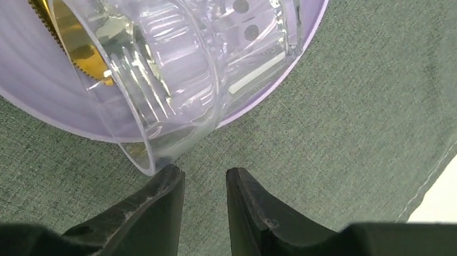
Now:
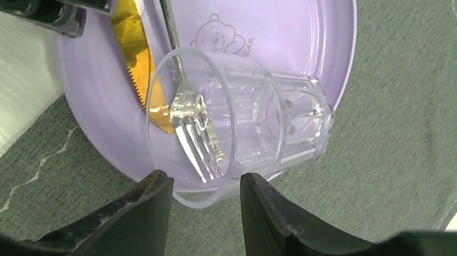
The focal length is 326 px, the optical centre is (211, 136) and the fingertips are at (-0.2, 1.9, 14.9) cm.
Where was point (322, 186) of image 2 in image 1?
[302, 127]
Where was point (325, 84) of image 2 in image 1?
[302, 2]
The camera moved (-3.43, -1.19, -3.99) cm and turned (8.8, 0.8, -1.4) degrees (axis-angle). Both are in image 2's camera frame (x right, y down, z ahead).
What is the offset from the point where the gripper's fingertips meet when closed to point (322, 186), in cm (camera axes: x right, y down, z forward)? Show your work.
Same point in image 1: (302, 127)
Lens distortion: small
Corrected for the turn = (302, 127) rotated by (-8.8, -0.8, 1.4) degrees = (297, 179)
Shift in x = 297 - 322 = -25 px
Pixels from centre = 297 - 211 = 86 px
Depth = (focal length * move right - pixels from centre * move ahead) / shift = (326 * (-3.43) - 86 * (-3.99)) / (-25) = (-1118.18 - (-343.14)) / (-25) = -775.04 / (-25) = 31.0 cm
Right of the camera = (x - centre x) * depth / focal length = (322 - 211) * 31.0 / 326 = 10.6 cm
Down from the camera = (y - centre y) * depth / focal length = (186 - 136) * 31.0 / 326 = 4.8 cm
From the fingertips = (right, down, depth) - fingertips = (10.6, 4.8, 31.0) - (-0.2, 1.9, 14.9) = (10.8, 2.9, 16.1) cm
Between the fingers? no
